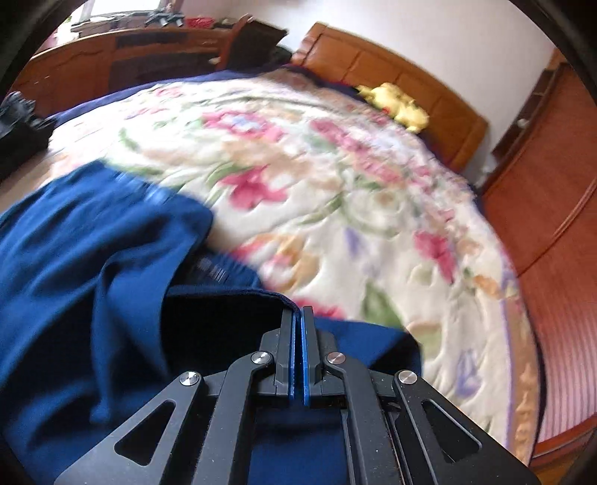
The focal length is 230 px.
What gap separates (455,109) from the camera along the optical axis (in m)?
1.05

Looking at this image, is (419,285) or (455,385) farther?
(419,285)

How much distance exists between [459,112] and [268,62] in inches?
50.79

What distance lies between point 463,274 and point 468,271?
1.14 inches

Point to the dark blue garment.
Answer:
(86, 254)

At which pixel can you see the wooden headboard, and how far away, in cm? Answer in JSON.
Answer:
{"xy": [440, 100], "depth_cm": 105.7}

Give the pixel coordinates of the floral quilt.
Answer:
[336,179]

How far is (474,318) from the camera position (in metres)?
0.28

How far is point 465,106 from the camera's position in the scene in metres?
1.01

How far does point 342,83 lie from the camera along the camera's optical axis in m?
1.21

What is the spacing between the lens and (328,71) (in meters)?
1.19

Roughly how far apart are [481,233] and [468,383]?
0.54 m

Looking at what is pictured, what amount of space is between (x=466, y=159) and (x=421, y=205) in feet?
4.16

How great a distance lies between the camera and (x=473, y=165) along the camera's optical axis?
1.22 metres

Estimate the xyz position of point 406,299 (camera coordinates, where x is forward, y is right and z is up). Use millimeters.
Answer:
(258, 134, -56)

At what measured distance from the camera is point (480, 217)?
627mm

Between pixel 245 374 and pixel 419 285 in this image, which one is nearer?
pixel 245 374

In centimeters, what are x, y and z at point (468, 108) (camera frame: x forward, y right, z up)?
(100.6, 116.4, 99.6)

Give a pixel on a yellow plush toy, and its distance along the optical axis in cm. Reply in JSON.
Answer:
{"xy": [397, 102], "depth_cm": 93.2}

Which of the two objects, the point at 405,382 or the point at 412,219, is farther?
the point at 412,219

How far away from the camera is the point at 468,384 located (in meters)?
0.20
